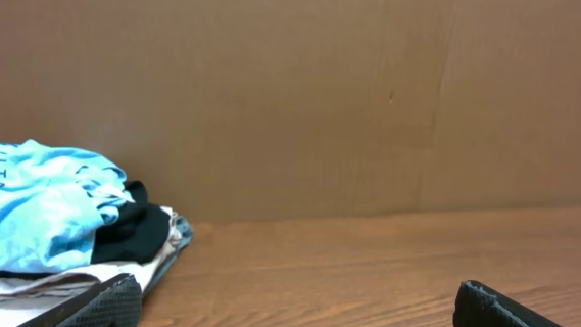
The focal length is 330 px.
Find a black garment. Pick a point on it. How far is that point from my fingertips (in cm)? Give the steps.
Where the fingertips would meet: pixel (297, 293), depth: about 9.5 cm
Black garment: pixel (130, 240), depth: about 41.4 cm
Ahead = object depth - fingertip depth = 41.4 - 9.5 = 31.9 cm
Right of the fingertips: about -21.3 cm
Down from the fingertips: about 4.8 cm
Distance = sqrt(ahead^2 + right^2 + down^2) = sqrt(31.9^2 + (-21.3)^2 + 4.8^2) = 38.7 cm
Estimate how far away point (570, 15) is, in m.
0.618
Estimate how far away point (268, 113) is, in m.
0.575
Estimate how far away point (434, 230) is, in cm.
63.9
